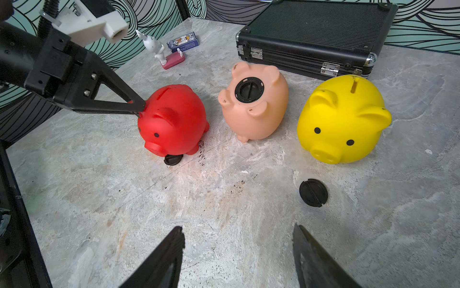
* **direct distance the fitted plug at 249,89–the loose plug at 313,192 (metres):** 0.170
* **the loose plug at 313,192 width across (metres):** 0.039
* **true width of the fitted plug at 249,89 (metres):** 0.044
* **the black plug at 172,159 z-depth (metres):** 0.307
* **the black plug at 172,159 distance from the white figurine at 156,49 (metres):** 0.331
